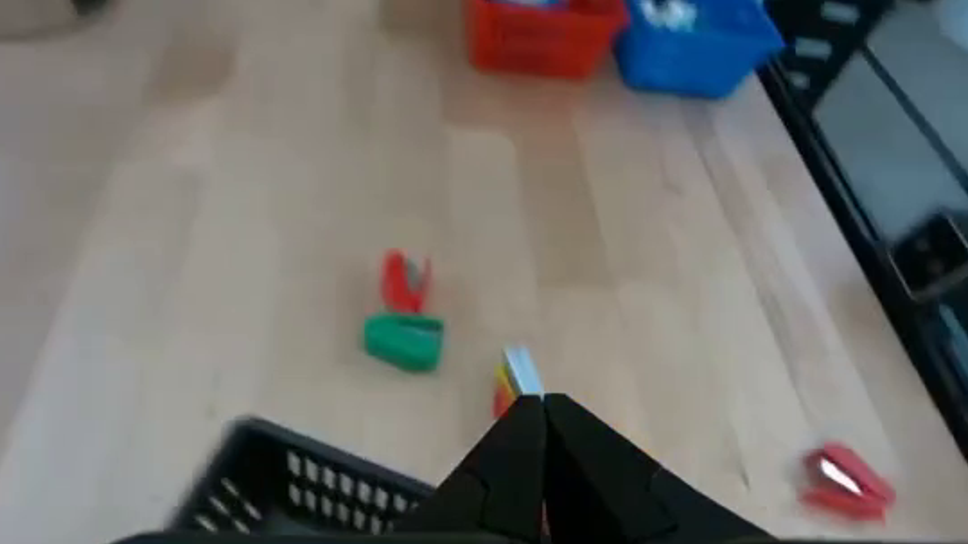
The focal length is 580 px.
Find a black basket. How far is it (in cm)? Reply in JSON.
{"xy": [282, 485], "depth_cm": 22.5}
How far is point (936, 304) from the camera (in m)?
0.36
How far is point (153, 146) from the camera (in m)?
0.33
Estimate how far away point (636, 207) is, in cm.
38.1
